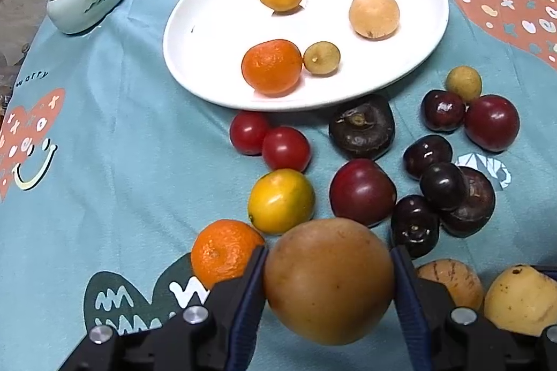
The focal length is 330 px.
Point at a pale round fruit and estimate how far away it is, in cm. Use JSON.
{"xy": [374, 15], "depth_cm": 24.1}
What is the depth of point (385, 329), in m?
0.172
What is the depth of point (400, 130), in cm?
22.9
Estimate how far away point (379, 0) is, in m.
0.240
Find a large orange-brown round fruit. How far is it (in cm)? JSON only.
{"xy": [328, 282], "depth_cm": 9.4}
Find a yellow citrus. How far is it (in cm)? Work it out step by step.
Position in the image: (281, 201)
Opposite edges: (248, 217), (311, 184)
Size in the image = sqrt((311 - 248)**2 + (217 - 184)**2) = 71 px
Physical size ~ 4.1 cm
Distance = focal length * physical size / size in the image = 330 * 4.1 / 71 = 19.1 cm
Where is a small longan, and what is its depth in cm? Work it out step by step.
Position in the image: (321, 59)
Opposite edges: (303, 59), (340, 59)
Size in the image = 340 - 303 = 37 px
Physical size ~ 2.7 cm
Distance = focal length * physical size / size in the image = 330 * 2.7 / 37 = 24.1 cm
